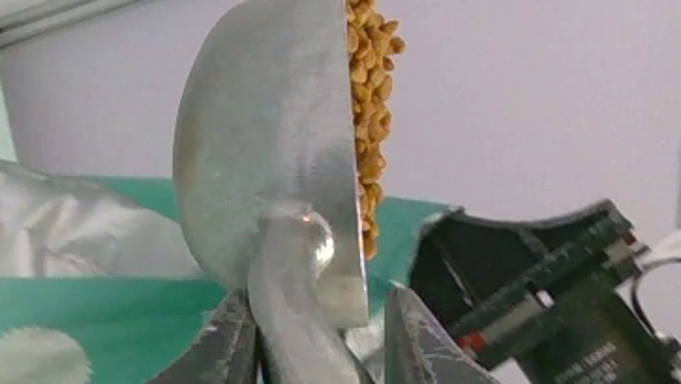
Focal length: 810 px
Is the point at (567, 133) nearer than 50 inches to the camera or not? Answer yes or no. yes
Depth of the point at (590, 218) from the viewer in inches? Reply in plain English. Somewhere near 13.8 inches.
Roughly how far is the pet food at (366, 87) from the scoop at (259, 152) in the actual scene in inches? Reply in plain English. It comes to 1.1 inches.
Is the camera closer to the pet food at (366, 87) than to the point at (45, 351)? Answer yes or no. yes
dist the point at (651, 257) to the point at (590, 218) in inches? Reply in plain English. roughly 1.2 inches
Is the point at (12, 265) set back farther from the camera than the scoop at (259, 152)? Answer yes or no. yes
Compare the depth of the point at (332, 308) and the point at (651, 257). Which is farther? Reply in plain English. The point at (651, 257) is farther.
